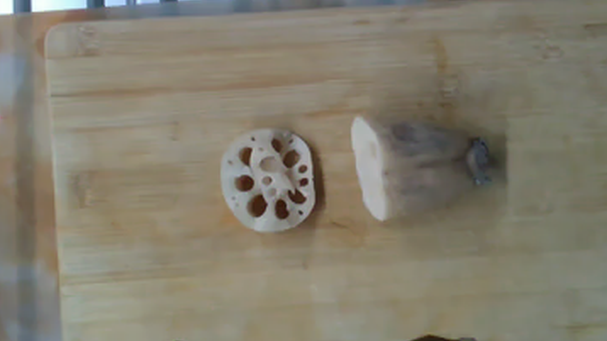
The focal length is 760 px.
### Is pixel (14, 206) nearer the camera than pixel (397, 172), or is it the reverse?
Pixel (397, 172), by the look of it.

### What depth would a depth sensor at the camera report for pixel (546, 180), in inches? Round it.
About 16in.

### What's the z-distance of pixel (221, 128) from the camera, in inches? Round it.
It's roughly 16in from the lens.

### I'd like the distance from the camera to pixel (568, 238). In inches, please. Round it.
The depth is 16in.

